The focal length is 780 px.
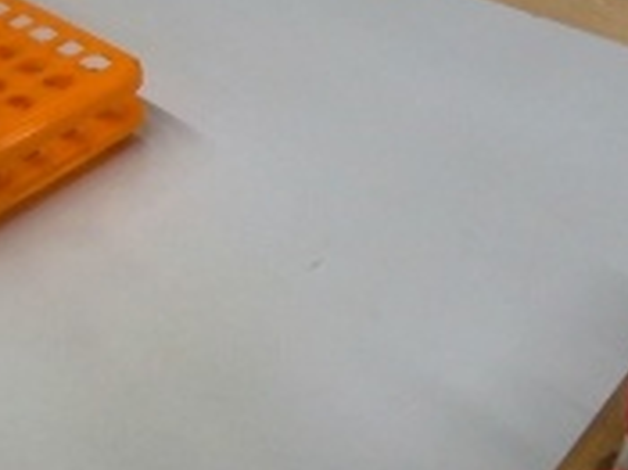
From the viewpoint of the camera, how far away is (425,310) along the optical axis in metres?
0.312

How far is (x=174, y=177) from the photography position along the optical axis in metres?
0.370

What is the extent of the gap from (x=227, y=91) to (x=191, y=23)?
0.275 feet

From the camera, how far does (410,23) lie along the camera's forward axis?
472mm

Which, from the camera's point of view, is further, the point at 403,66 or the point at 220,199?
the point at 403,66

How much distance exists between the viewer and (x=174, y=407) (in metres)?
0.280

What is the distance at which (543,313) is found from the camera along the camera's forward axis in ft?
1.019

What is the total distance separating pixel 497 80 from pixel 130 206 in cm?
20.7

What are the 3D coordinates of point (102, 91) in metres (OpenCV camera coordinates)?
(-0.097, -0.066, 0.346)

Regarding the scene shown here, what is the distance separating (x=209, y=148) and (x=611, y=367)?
203mm

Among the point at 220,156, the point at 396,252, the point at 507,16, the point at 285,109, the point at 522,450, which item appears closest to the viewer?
the point at 522,450

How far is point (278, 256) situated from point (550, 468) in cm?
13.0

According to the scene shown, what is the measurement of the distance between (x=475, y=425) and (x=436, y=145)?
0.153m

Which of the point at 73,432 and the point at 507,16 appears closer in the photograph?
the point at 73,432

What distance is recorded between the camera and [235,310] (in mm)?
313

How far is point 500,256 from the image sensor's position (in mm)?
332

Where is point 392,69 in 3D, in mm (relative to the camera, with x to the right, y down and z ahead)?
(43, -92, 435)

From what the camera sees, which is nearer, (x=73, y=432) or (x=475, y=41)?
(x=73, y=432)

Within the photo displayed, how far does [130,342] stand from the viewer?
301 millimetres

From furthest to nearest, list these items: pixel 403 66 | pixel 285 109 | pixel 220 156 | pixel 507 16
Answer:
pixel 507 16 > pixel 403 66 > pixel 285 109 > pixel 220 156

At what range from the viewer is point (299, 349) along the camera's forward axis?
298 millimetres

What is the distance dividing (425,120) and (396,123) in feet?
0.048

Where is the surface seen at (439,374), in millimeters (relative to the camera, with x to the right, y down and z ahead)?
(44, 49, 291)
